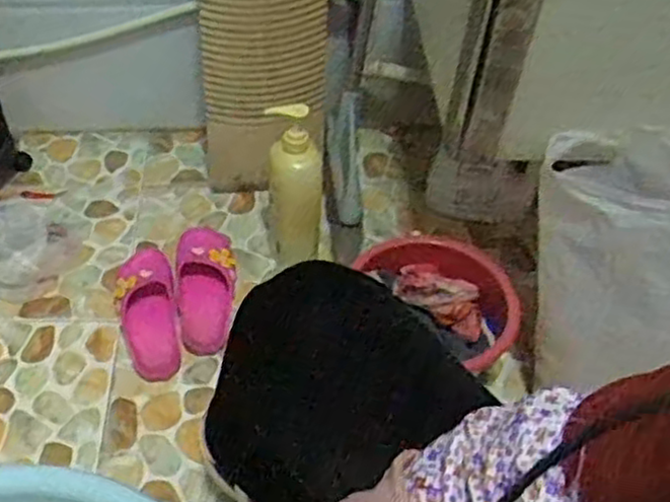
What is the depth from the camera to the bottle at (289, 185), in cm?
111.6
